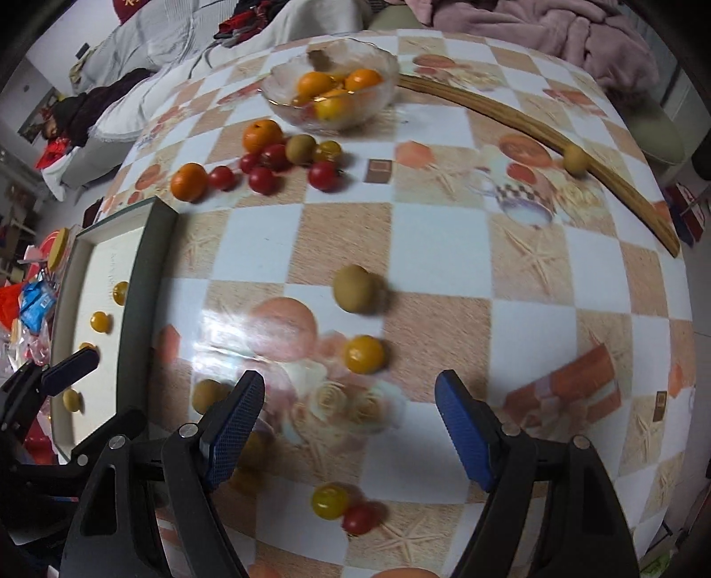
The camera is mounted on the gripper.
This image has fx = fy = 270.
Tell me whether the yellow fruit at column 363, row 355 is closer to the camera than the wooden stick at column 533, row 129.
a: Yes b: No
a
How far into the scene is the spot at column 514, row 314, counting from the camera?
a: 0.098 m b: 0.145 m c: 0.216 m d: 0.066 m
b
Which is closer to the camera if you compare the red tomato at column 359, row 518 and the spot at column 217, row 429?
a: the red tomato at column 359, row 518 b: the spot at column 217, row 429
b
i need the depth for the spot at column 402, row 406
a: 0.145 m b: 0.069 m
a
